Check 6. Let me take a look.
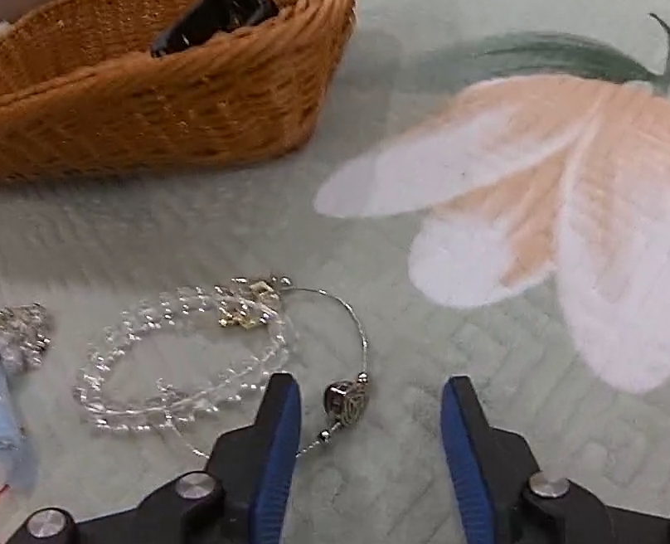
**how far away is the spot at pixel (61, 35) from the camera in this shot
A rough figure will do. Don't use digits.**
three hundred twenty-six millimetres

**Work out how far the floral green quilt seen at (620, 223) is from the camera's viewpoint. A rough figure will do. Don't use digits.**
one hundred forty-six millimetres

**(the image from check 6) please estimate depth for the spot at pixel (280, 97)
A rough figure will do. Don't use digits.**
one hundred seventy-three millimetres

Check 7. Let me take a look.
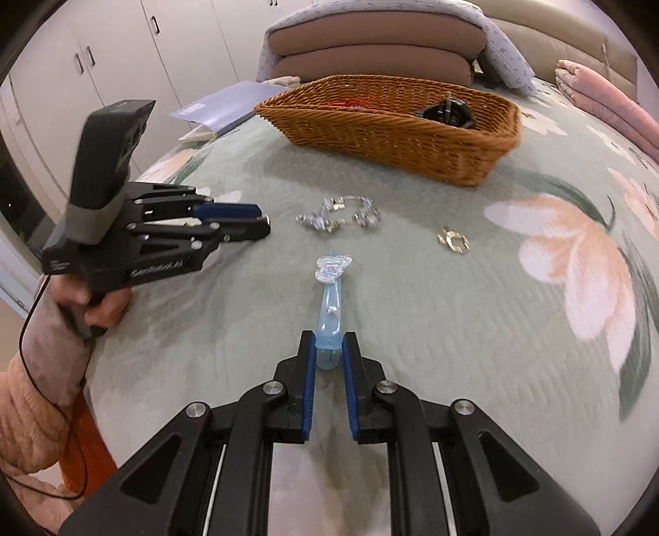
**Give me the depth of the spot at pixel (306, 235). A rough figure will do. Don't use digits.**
one hundred eighty-nine millimetres

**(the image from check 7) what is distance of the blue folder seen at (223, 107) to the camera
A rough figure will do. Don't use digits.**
four hundred thirty-six millimetres

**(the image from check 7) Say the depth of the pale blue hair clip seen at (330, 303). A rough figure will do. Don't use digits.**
one hundred thirty-seven millimetres

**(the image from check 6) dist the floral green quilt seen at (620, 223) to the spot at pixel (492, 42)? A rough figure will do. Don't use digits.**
one hundred thirty-eight millimetres

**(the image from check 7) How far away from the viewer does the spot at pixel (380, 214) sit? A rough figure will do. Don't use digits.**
one hundred eighty-nine millimetres

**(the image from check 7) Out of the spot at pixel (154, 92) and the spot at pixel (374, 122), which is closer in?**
the spot at pixel (374, 122)

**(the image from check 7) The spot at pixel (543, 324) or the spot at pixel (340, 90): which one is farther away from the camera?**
the spot at pixel (340, 90)

